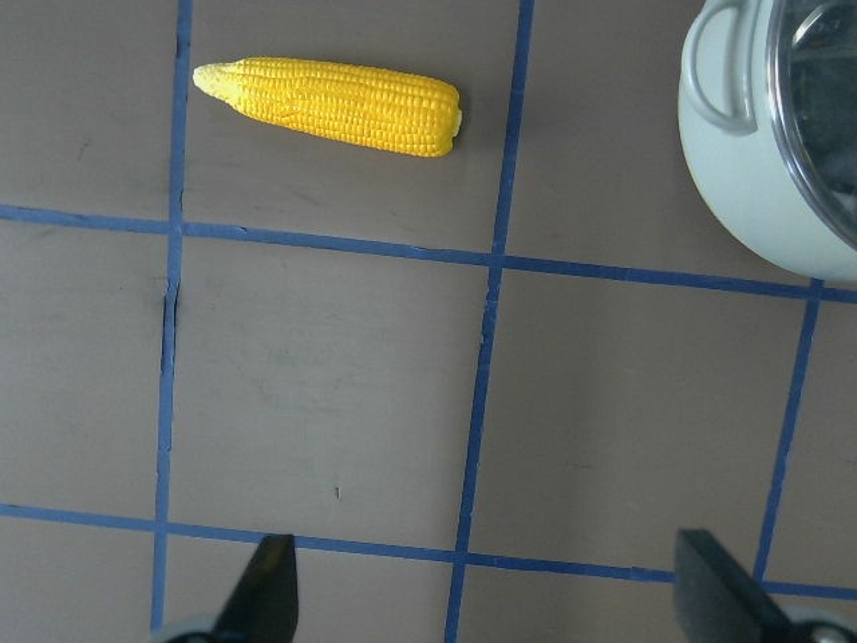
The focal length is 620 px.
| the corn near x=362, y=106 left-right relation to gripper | Left |
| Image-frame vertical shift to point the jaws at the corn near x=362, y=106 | Up |
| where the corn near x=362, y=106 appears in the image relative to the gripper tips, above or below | Above |
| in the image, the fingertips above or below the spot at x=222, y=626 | Above |
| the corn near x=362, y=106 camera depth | 40.6 cm |
